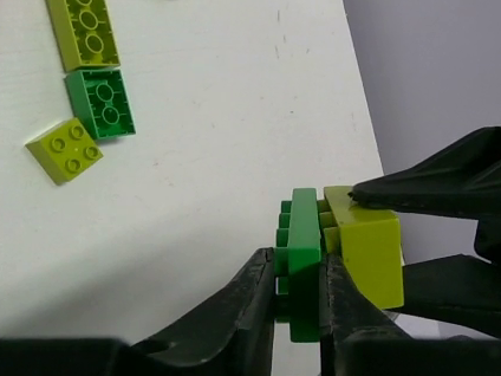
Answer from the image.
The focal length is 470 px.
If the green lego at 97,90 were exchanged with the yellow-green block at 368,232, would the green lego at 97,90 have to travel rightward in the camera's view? yes
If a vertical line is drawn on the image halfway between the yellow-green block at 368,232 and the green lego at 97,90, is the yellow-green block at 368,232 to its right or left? right
